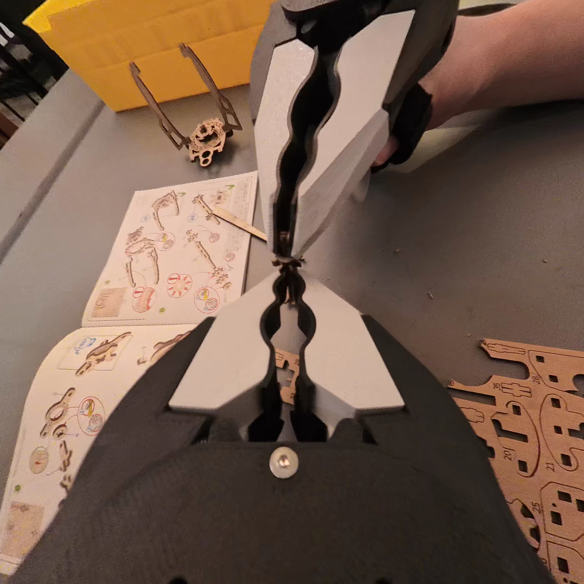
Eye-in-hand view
Query: Tell me how much more distant the point at (515, 112) is than the point at (570, 360).
A) 1.8 inches B) 3.1 inches
Result: B
Query: Is the point at (194, 90) nearer the camera than the point at (19, 311), or is it the reverse?
A) the point at (194, 90) B) the point at (19, 311)
Result: B
Query: please estimate depth for the point at (569, 245)
A) 2.1 inches B) 6.0 inches C) 3.6 inches
Result: B
Query: How far does the point at (269, 215) lie from the point of view of this shot?
A) 2.4 inches B) 4.3 inches
Result: B
Query: What depth does the camera see the point at (76, 324) at?
A) 8.2 inches B) 2.9 inches C) 4.8 inches D) 13.8 inches
Result: A
